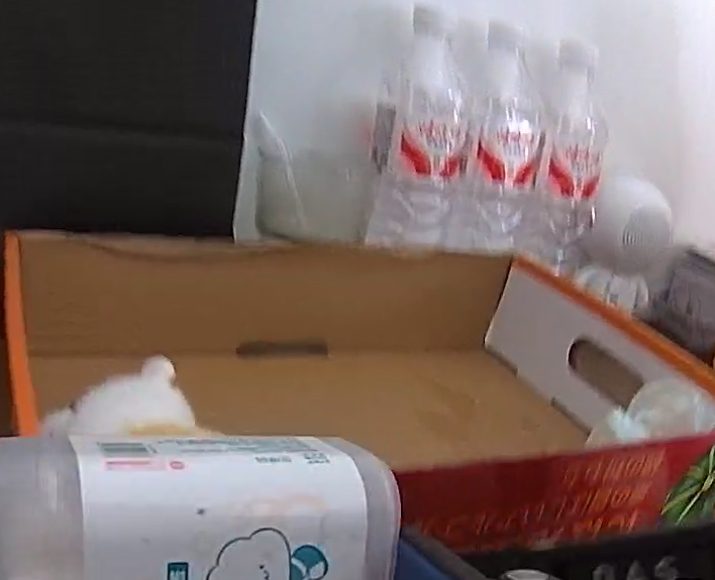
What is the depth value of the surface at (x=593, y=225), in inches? 23.2 in
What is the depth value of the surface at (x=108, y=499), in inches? 4.4 in
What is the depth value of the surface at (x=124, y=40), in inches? 14.9 in
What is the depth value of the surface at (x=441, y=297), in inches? 18.9 in
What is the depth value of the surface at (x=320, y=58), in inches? 20.7 in
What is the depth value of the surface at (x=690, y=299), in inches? 25.9 in
